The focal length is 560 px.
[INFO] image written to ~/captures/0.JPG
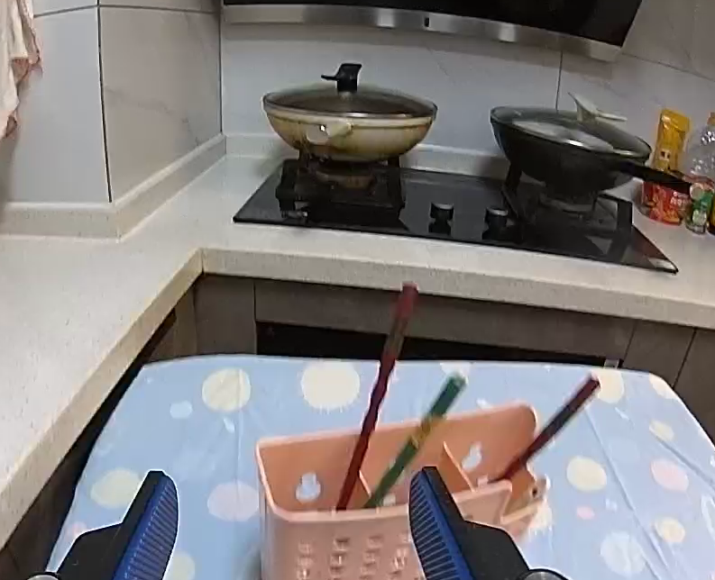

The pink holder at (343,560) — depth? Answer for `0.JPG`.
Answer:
284 mm
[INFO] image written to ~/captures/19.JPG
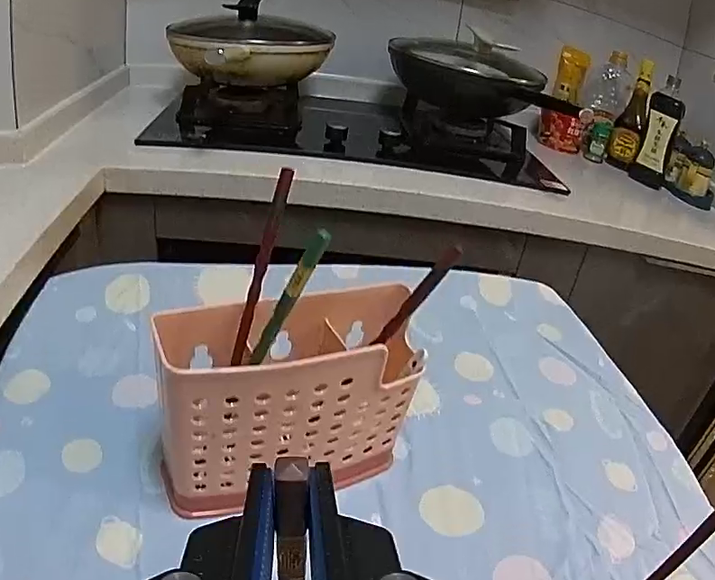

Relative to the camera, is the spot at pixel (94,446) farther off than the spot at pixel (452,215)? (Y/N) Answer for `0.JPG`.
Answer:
N
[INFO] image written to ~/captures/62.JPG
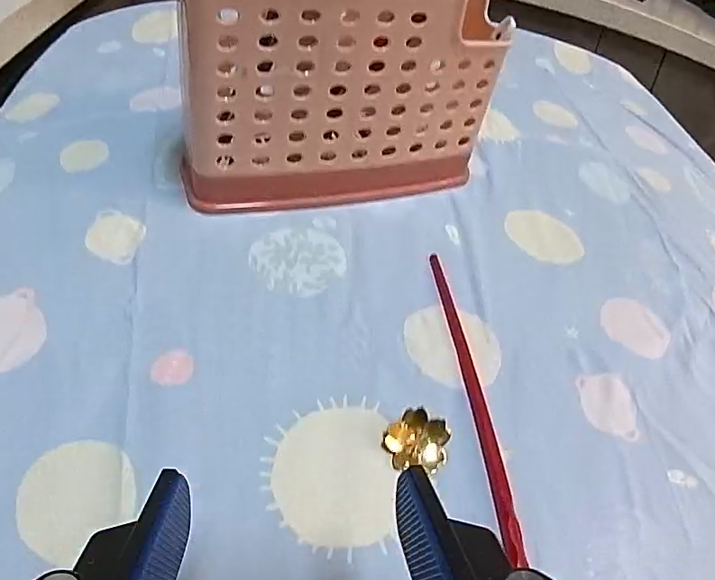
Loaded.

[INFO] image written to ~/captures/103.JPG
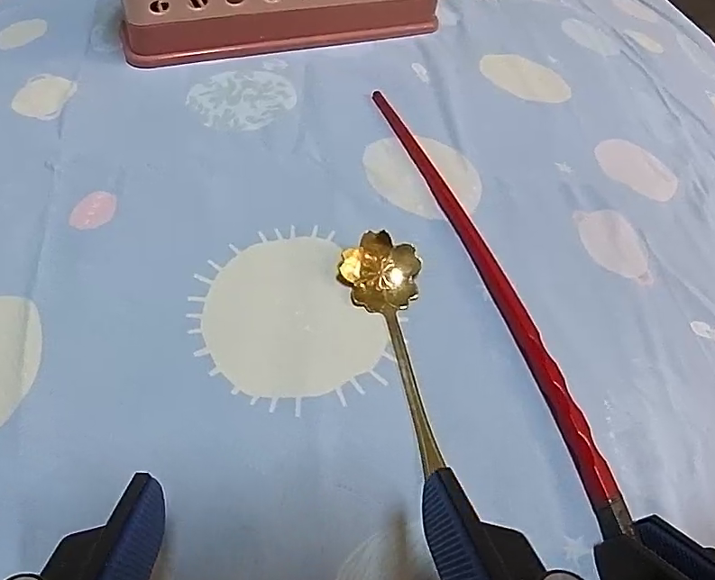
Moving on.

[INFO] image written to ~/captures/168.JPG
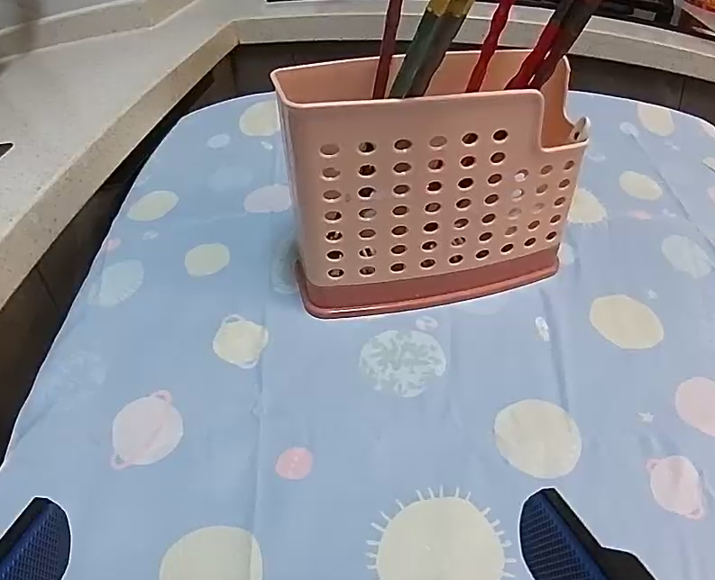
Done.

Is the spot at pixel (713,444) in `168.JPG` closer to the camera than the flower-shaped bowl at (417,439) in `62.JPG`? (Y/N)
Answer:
N
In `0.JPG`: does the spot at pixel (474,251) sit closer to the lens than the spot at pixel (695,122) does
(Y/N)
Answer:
Y
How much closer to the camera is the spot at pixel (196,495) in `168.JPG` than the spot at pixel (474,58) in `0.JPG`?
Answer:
916 mm
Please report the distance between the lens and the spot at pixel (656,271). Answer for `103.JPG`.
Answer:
214 mm
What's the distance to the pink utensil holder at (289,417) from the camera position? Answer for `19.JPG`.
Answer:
341 mm
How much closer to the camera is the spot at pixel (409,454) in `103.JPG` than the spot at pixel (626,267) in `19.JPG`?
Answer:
768 mm
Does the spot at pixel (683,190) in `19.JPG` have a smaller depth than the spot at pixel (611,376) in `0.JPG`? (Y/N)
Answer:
N
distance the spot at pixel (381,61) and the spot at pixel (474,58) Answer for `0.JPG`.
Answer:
213 mm
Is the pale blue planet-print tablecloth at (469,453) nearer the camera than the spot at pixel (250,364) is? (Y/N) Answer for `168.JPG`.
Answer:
Y
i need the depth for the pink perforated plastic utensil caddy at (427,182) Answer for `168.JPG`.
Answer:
298 mm
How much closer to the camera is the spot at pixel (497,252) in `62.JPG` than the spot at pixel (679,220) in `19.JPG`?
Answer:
677 mm
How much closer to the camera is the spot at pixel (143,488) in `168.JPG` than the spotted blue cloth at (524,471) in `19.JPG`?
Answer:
202 mm
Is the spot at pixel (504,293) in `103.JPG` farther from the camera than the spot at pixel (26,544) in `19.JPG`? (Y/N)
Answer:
N
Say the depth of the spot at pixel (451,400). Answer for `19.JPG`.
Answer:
526 mm
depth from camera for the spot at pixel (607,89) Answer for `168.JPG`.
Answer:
722 mm
